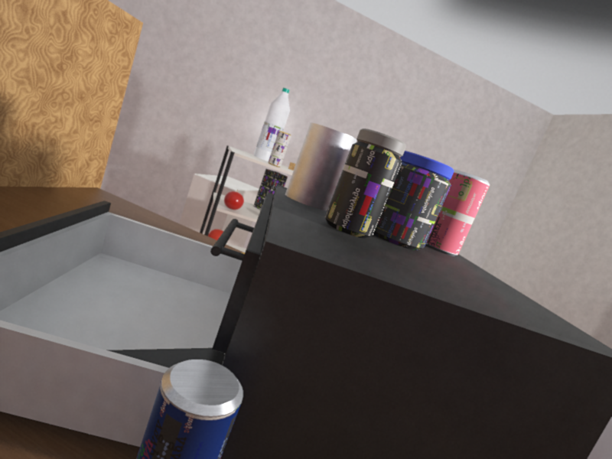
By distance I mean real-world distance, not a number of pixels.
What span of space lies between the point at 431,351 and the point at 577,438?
0.516ft

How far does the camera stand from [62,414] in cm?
31.4

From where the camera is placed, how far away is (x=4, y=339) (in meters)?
0.297

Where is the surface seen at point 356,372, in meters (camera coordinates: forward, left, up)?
(0.296, -0.040, -0.111)

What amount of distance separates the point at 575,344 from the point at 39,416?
1.439ft

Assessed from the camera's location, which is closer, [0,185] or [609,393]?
[609,393]

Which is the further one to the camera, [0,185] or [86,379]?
[0,185]

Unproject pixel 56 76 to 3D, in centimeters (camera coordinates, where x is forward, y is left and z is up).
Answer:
(85.1, 55.7, 34.1)

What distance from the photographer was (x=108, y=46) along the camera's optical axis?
0.943 m

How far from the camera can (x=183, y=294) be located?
2.010 feet

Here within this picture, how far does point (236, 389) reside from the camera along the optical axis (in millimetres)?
248

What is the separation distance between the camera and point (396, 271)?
0.329 meters

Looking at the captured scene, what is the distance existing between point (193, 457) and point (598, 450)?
2.686 metres

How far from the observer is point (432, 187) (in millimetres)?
465

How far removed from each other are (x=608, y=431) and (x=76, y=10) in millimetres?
2910

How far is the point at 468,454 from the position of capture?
1.043 ft
